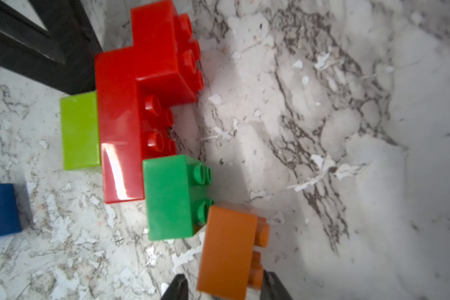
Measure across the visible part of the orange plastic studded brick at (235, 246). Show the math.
Actual size ≈ 3.2 cm
Edge pixels: (227, 299), (241, 211)
Size in pixels = √((241 - 227)² + (299 - 211)²) = 89 px
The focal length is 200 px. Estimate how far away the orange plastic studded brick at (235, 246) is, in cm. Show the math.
Depth = focal length · actual size / size in pixels = 200 · 3.2 / 89 = 7.2 cm
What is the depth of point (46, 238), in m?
0.126
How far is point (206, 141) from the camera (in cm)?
11.1
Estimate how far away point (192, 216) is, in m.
0.079
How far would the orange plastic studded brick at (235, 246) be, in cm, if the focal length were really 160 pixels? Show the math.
Depth = focal length · actual size / size in pixels = 160 · 3.2 / 89 = 5.8 cm
